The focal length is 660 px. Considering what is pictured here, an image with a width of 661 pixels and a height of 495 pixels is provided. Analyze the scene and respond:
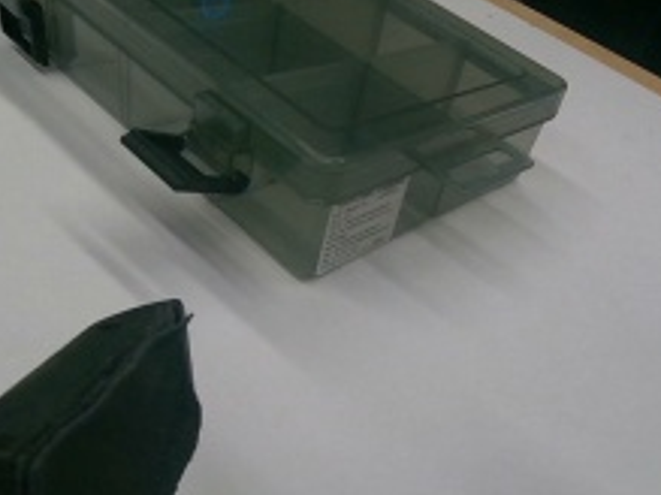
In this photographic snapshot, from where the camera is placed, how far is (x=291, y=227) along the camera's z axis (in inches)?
7.94

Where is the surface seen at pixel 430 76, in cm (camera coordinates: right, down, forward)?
(4.0, -6.7, 25.8)

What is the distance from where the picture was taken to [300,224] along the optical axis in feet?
0.651

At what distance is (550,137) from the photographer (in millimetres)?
322

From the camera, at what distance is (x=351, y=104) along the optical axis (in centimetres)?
22.3

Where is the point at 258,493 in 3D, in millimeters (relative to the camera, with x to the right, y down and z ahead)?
(-16, 57, 154)

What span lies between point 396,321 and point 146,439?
132 millimetres

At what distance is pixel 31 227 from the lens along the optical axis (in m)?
0.207

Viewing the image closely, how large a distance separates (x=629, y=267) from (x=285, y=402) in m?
0.156

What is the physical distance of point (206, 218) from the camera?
225mm

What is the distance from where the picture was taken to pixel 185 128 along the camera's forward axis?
0.221 m

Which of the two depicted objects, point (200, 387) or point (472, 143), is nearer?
point (200, 387)

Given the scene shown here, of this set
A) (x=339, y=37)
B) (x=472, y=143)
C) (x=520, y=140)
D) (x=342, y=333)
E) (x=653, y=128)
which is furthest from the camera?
(x=653, y=128)

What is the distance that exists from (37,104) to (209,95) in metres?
0.090

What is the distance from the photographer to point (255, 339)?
18.9 cm

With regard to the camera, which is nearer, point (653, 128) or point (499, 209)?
point (499, 209)

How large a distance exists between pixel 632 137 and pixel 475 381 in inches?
8.58

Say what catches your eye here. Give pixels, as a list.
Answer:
- box (273, 70)
